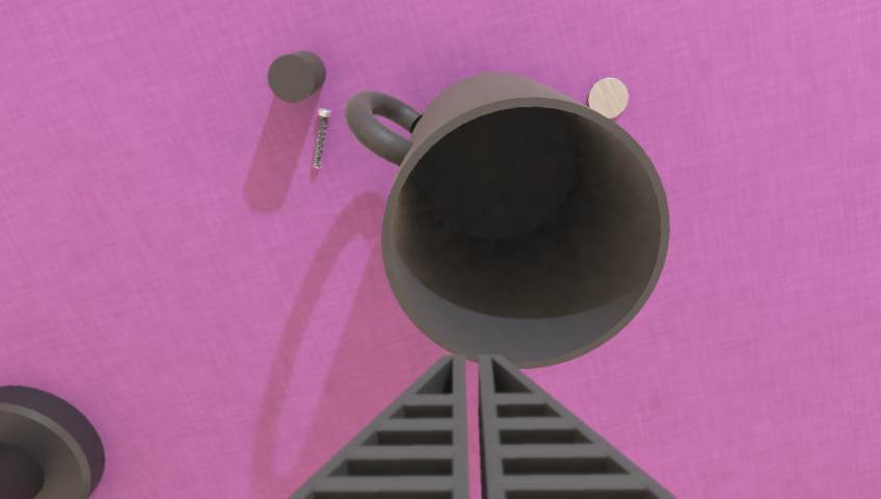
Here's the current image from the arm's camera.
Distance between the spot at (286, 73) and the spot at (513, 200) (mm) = 127
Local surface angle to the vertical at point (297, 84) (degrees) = 90
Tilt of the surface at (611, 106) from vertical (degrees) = 90
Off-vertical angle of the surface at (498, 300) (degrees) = 2
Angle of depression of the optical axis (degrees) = 70
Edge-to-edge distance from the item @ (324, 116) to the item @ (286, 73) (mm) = 8
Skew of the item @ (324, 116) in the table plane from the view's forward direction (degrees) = 13
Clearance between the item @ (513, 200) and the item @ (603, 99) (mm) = 10
